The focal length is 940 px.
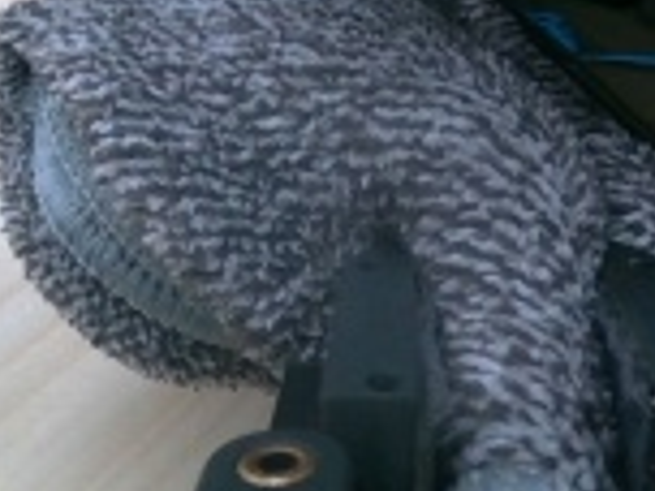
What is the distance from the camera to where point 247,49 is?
98mm

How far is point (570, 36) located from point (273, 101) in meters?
0.040

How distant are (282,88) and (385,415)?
0.129 feet

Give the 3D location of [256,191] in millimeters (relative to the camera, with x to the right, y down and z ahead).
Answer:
(-7, -5, 92)

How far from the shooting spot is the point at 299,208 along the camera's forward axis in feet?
0.298

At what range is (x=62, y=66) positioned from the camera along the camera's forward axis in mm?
100

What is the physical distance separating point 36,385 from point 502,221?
0.489 feet

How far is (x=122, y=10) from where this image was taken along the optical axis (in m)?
0.104

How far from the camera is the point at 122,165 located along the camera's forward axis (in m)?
0.093

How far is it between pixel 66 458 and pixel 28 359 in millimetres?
27

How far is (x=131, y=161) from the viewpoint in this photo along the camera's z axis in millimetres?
94

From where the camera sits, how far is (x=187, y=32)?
0.100 meters

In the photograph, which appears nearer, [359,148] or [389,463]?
[389,463]

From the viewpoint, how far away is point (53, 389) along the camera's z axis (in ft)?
0.674

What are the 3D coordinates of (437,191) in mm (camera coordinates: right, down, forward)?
(10, -5, 85)
